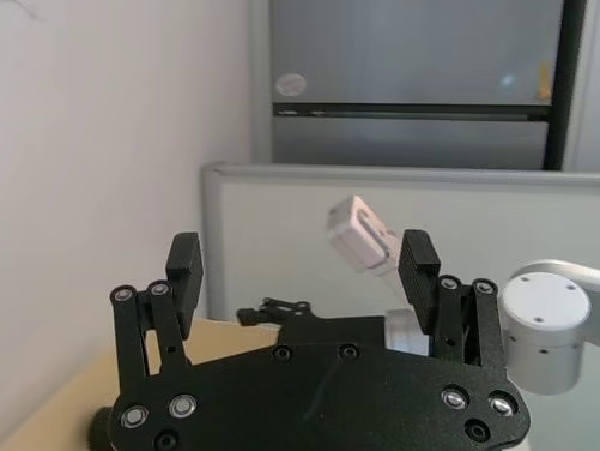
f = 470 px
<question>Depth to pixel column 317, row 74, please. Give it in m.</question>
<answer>1.034 meters</answer>
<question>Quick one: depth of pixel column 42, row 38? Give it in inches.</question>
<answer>18.2 inches</answer>
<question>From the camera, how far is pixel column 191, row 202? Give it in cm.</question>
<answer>80.4 centimeters</answer>
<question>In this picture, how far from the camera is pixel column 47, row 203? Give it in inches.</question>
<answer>19.3 inches</answer>
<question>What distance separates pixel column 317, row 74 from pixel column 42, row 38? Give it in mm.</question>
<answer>662 millimeters</answer>
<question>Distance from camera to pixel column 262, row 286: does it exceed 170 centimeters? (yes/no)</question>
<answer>no</answer>
